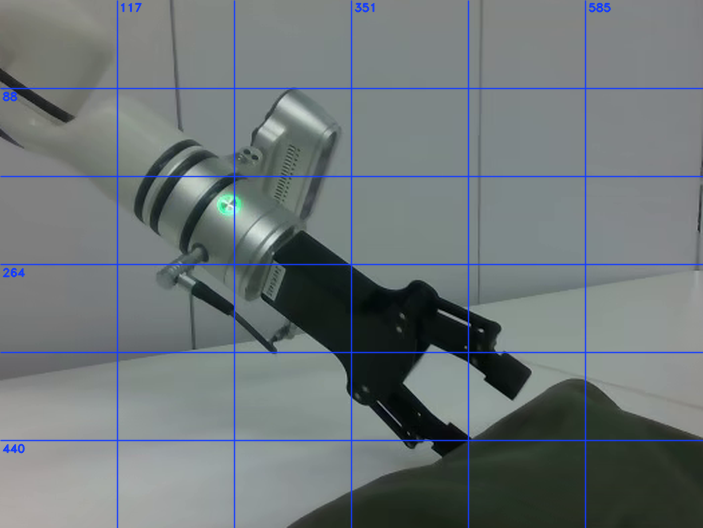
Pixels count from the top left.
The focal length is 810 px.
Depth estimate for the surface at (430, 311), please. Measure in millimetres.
458 mm
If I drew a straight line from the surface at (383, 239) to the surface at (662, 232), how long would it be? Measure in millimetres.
491 mm
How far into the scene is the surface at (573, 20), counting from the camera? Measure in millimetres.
1116 mm
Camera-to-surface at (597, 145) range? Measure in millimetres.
1167 mm
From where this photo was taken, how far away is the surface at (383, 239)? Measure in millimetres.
1017 mm
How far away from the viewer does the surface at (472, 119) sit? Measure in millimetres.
1058 mm
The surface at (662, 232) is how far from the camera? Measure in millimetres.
1252 mm
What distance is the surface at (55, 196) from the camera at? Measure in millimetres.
811 mm
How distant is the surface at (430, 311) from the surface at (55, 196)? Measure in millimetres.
499 mm
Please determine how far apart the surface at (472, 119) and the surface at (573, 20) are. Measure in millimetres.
209 mm
